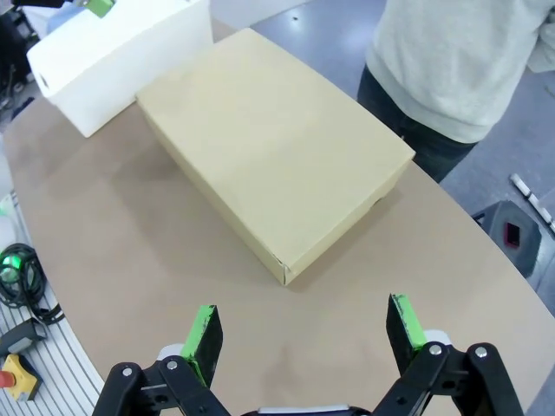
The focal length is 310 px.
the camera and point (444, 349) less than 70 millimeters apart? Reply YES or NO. NO
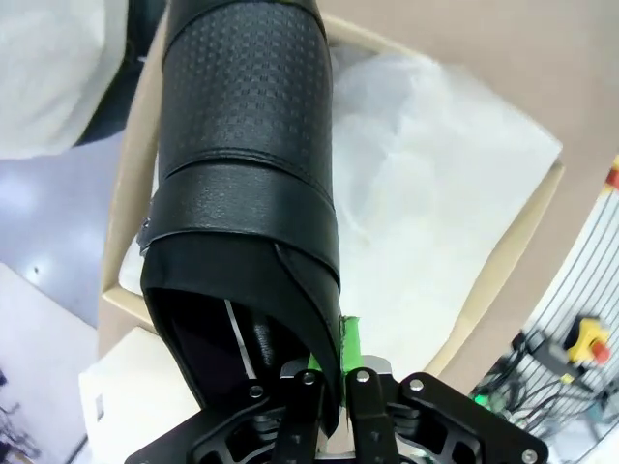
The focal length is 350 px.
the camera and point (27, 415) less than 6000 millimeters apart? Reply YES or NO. YES
